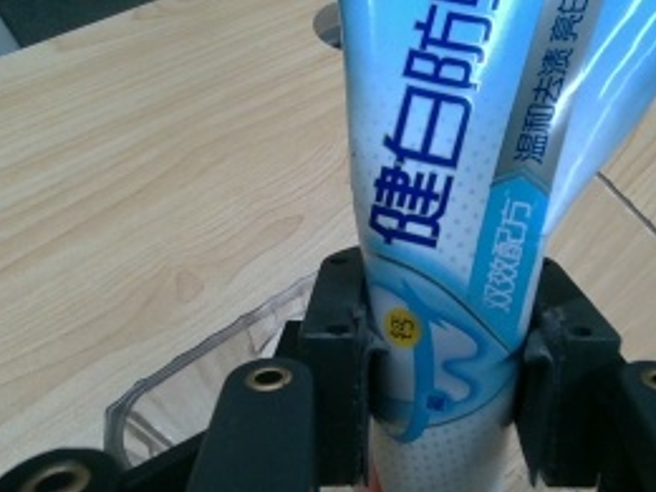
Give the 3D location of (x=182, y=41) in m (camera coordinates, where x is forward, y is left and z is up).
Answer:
(0.315, 0.079, 0.113)

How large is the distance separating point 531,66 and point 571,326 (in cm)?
3.7

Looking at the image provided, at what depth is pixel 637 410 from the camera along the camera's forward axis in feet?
0.206

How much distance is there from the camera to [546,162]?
0.074 meters

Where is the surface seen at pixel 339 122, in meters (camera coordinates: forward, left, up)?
(0.284, -0.006, 0.063)

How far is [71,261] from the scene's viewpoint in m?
0.237

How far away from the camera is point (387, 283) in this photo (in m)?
0.081

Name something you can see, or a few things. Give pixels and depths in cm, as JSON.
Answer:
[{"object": "blue-and-white toothpaste tube", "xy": [452, 175], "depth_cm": 7.5}]

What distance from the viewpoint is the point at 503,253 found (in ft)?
0.251

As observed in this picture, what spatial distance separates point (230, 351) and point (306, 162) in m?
0.101

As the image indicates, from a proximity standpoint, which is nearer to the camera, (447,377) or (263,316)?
(447,377)

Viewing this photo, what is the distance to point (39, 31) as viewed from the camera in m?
1.291

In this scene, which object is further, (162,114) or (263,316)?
(162,114)

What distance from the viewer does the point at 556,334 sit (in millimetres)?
76

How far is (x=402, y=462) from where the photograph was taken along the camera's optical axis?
84 millimetres

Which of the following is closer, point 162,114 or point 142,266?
point 142,266

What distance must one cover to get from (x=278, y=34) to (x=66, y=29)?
3.867ft

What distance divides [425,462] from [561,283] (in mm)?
38
